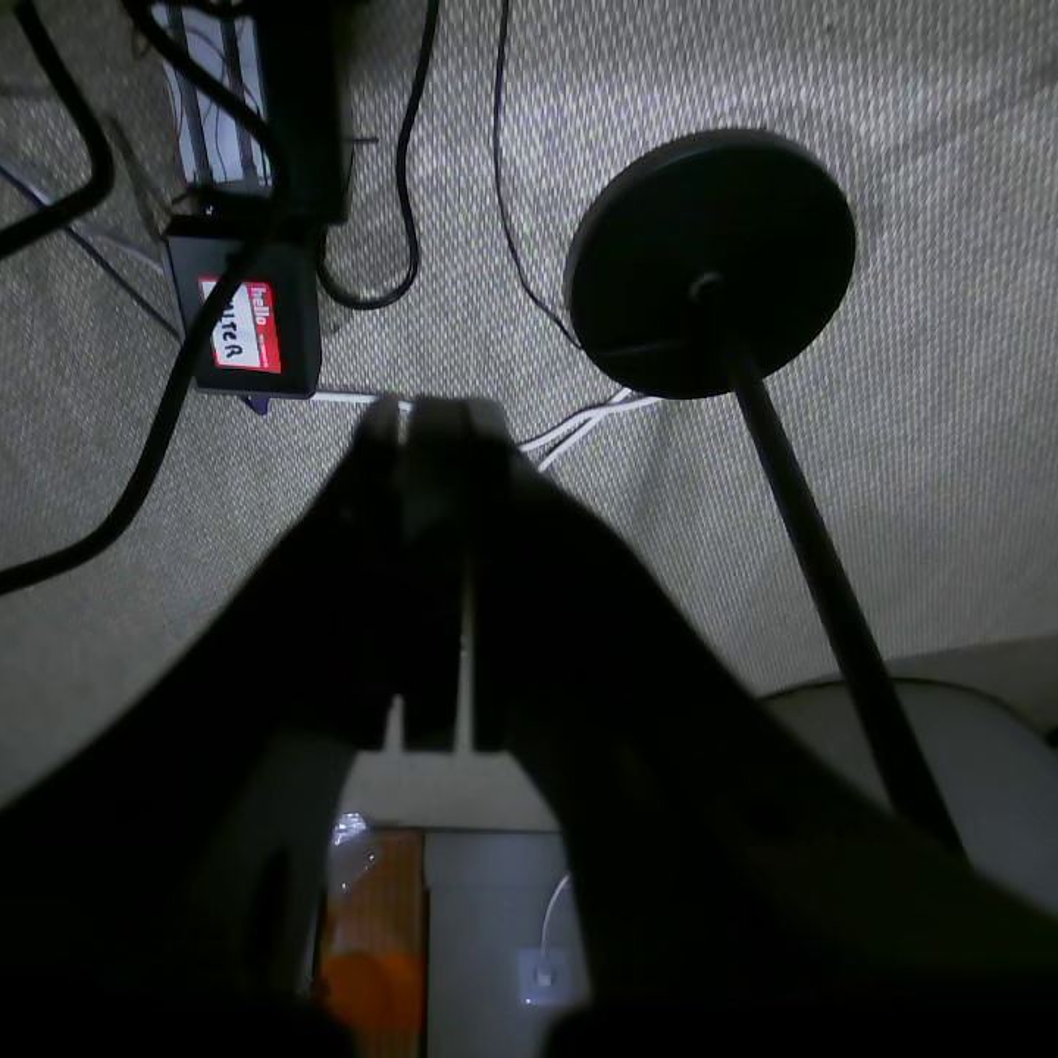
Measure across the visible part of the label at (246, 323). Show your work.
Real size: about 6.8 cm
Endpoints: (246, 281), (246, 369)
Size in the image = 369 - 281 = 88 px
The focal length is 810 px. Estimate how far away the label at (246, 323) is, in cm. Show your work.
Distance from the camera = focal length * real size / size in the image = 810 * 6.8 / 88 = 62.6 cm
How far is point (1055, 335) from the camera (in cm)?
69.0
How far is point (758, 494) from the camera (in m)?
0.84
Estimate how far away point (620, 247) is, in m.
0.61
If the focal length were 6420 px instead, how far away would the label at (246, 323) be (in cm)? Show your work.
Distance from the camera = focal length * real size / size in the image = 6420 * 6.8 / 88 = 496.1 cm
